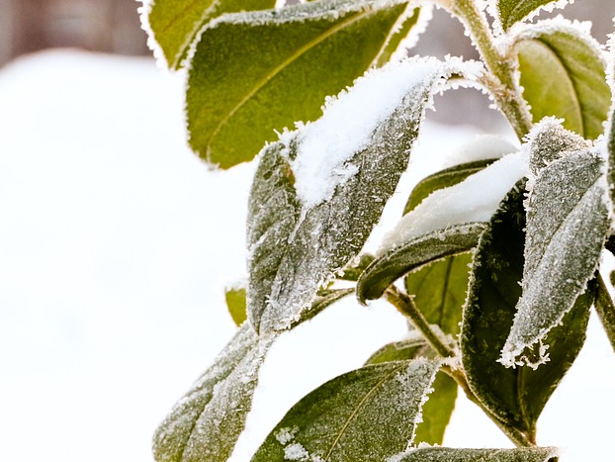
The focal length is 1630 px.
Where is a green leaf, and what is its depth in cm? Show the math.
Pixel: (338, 209)
Opposite edges: (252, 313), (414, 59)
Size in pixels = sqrt((414 - 252)^2 + (313 - 59)^2) = 301 px
Actual size: about 6.1 cm
Distance from the camera = focal length * actual size / size in pixels = 1630 * 6.1 / 301 = 33.0 cm
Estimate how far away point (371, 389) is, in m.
0.393
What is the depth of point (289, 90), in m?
0.386
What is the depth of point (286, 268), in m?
0.326
